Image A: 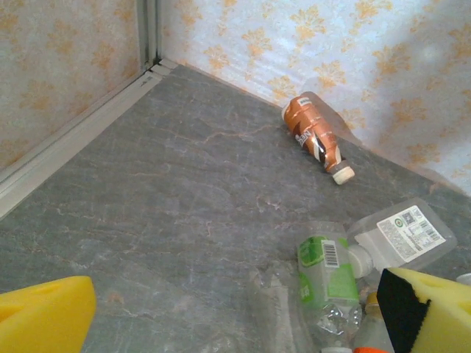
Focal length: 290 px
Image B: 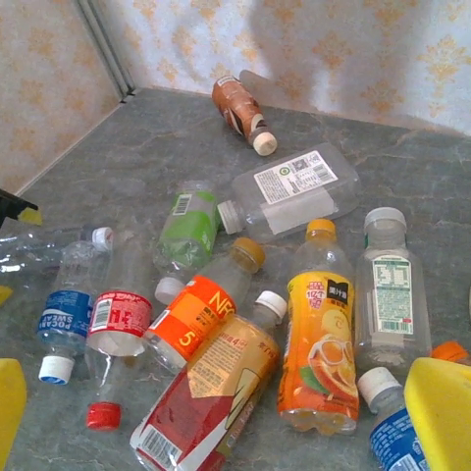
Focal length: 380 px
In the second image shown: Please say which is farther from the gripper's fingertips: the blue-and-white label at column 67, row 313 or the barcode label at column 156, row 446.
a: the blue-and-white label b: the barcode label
a
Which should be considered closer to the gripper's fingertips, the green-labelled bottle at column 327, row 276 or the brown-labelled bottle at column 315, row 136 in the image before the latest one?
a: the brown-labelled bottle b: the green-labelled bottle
b
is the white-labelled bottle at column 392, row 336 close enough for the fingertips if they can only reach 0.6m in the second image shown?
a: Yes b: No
a
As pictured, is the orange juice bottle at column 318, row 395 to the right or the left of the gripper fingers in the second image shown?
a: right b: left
a
